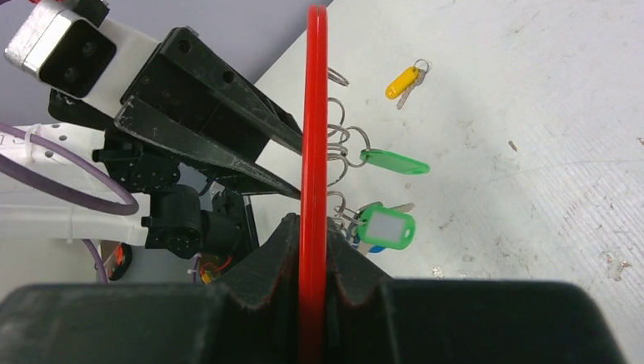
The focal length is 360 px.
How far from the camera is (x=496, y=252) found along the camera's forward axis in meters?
0.320

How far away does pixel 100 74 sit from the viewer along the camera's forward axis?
215 millimetres

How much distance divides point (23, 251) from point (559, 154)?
8.136 feet

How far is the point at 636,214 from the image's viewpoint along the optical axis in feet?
0.869

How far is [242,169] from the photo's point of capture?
0.222 metres

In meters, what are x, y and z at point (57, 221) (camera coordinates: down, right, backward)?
(0.045, -0.301, -0.403)

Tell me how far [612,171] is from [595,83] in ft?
0.260

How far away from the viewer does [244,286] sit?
0.240ft

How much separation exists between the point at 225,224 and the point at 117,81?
1.111 feet

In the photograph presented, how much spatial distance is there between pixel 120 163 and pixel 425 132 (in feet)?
1.030

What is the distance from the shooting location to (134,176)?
0.346 m

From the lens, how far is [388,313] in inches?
1.44

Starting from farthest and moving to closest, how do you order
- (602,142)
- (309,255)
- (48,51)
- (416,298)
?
(602,142) > (48,51) > (309,255) > (416,298)

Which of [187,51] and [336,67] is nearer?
[187,51]

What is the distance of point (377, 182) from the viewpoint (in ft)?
1.393

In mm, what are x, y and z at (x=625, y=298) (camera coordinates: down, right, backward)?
(82, 213, -257)

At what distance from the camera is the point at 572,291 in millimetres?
33

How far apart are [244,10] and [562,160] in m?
0.502

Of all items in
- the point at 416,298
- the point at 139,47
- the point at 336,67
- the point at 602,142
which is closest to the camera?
the point at 416,298

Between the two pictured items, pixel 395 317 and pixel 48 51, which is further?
pixel 48 51

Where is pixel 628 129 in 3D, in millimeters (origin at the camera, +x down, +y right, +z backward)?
(-41, 239, -282)

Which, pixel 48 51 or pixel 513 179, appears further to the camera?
pixel 513 179
